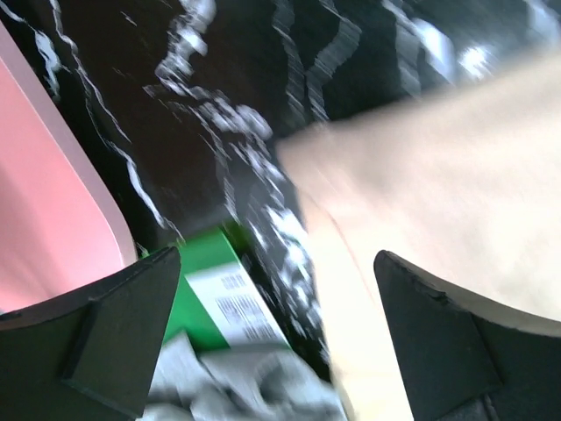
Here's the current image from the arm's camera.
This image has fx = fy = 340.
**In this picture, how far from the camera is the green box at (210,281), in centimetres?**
around 24.1 cm

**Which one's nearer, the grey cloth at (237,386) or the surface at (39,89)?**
the surface at (39,89)

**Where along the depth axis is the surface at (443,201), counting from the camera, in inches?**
around 7.5 in

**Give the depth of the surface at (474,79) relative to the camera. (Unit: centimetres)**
around 16.1 cm

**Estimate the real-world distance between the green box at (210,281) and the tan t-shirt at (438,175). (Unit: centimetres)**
around 16.2 cm

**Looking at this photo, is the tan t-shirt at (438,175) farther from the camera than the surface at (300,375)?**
no

